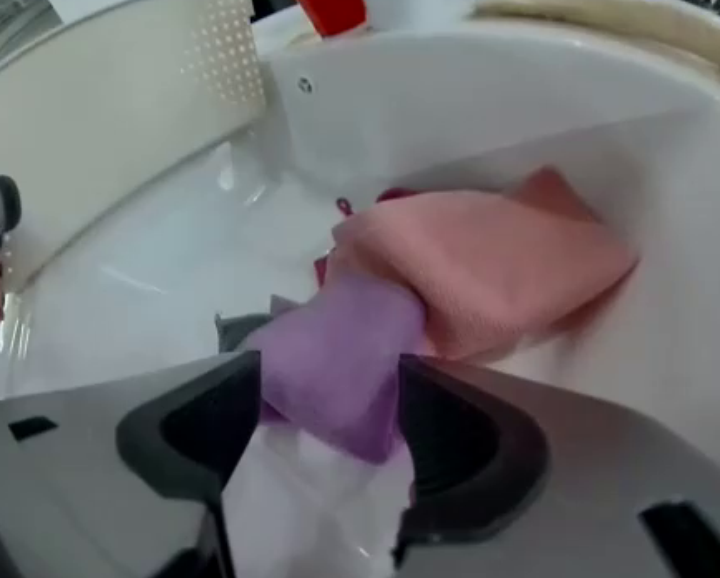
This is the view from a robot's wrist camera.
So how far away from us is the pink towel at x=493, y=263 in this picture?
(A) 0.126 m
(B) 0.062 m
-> (A) 0.126 m
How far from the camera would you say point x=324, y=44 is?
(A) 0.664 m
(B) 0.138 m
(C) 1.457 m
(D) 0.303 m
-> (B) 0.138 m
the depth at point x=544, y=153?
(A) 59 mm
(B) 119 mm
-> (B) 119 mm
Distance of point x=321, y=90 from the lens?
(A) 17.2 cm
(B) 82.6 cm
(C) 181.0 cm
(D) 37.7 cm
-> (A) 17.2 cm
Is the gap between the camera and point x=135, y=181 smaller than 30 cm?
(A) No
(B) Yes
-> (B) Yes
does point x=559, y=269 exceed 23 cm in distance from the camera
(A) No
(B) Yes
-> (A) No
